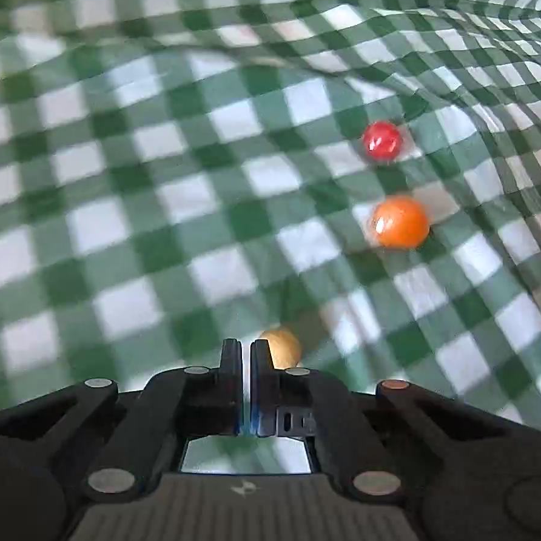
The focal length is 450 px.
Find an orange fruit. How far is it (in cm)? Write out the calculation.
Position in the image: (399, 222)
Edge pixels: (399, 196), (399, 248)
Size in pixels = 248 - 196 = 52 px
Actual size ~ 3.5 cm
Depth = focal length * actual size / size in pixels = 450 * 3.5 / 52 = 30.3 cm
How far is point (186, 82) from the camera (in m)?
0.329
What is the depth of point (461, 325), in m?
0.276
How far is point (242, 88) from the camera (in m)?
0.336
